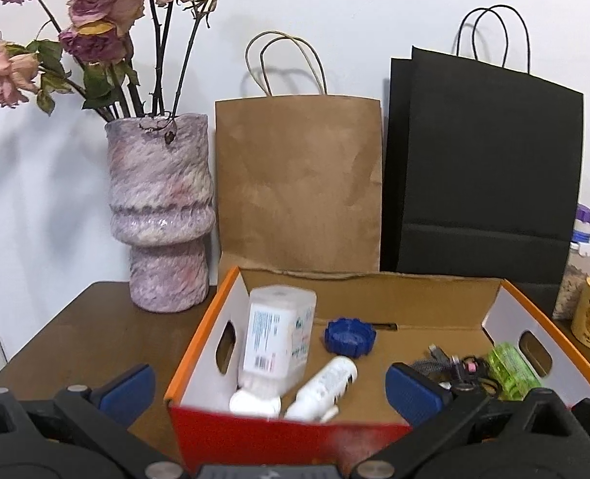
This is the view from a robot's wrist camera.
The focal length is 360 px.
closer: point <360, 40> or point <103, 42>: point <103, 42>
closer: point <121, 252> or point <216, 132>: point <216, 132>
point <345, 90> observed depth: 45.4 cm
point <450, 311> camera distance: 40.5 cm
